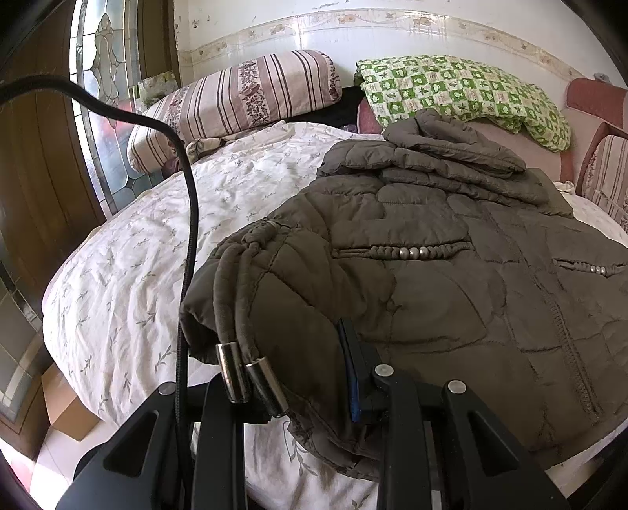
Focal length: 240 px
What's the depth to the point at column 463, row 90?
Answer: From the viewpoint of this photo, the point at column 463, row 90 is 16.6 in away.
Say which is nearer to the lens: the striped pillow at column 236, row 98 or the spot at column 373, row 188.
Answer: Of the spot at column 373, row 188 and the striped pillow at column 236, row 98, the one nearer the lens is the spot at column 373, row 188.
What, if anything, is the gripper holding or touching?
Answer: The gripper is touching the edge of the dark olive-brown padded jacket.
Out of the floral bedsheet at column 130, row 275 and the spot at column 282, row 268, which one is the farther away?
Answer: Comparing the spot at column 282, row 268 and the floral bedsheet at column 130, row 275, the more distant object is the floral bedsheet at column 130, row 275.
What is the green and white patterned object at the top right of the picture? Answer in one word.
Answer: Pillow
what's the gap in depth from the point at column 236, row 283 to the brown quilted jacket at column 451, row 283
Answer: The front-to-back separation from the point at column 236, row 283 back to the brown quilted jacket at column 451, row 283 is 2.6 in.
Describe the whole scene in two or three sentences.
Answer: A dark olive-brown padded jacket is spread over a bed with a pale floral sheet, and black gripper jaws reach in from the bottom. Striped and green-and-white patterned pillows lie at the back, near a white wall with a decorative border. A leaded glass panel and dark wood stand on the left, and a black cable curves down in front.
